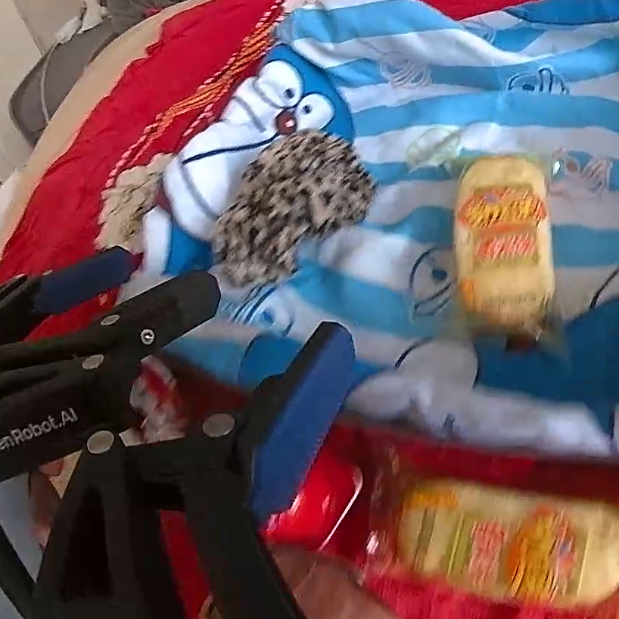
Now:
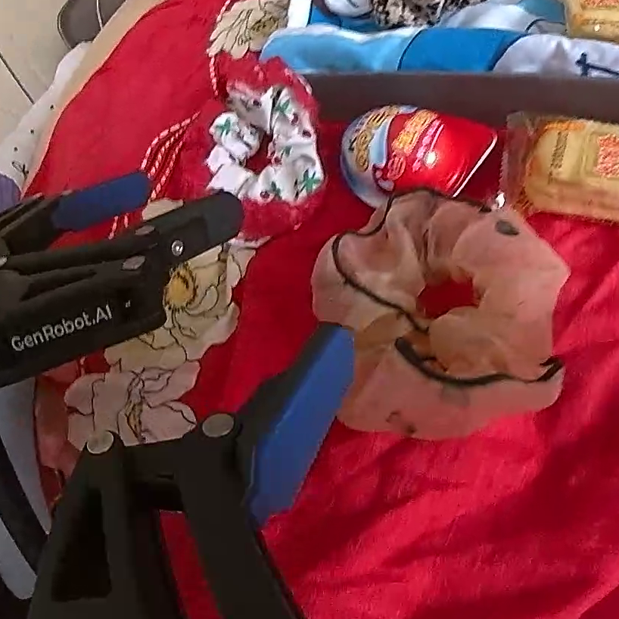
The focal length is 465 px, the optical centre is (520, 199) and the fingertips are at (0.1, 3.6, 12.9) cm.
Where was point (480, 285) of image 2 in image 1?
out of view
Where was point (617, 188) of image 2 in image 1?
[492, 592]
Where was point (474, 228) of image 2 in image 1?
out of view
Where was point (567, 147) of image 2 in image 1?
[433, 534]
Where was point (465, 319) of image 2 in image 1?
out of view
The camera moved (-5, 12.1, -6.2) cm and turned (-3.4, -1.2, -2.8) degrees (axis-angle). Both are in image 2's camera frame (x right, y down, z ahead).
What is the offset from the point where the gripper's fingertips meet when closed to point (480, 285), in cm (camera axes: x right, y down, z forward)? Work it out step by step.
In image 1: out of view, so can't triangulate
Depth ≈ 14.8 cm
Right of the camera = (x − centre x) × depth / focal length = (480 − 520) × 14.8 / 465 = -1.3 cm
Down from the camera = (y − centre y) × depth / focal length = (285 − 199) × 14.8 / 465 = 2.7 cm
From the fingertips = (right, down, depth) − fingertips = (-1.3, 2.7, 14.8) − (0.1, 3.6, 12.9) = (-1.4, -0.9, 1.9) cm
If I closed now, would that point be between the fingertips? no
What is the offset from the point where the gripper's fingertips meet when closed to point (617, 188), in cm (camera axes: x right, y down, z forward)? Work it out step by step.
In image 1: (492, 592)
Lens distortion: too large to triangulate
Depth ≈ 17.9 cm
Right of the camera = (x − centre x) × depth / focal length = (617 − 520) × 17.9 / 465 = 3.7 cm
Down from the camera = (y − centre y) × depth / focal length = (188 − 199) × 17.9 / 465 = -0.4 cm
From the fingertips = (right, down, depth) − fingertips = (3.7, -0.4, 17.9) − (0.1, 3.6, 12.9) = (3.6, -4.0, 5.0) cm
If I closed now, would that point be between the fingertips? no
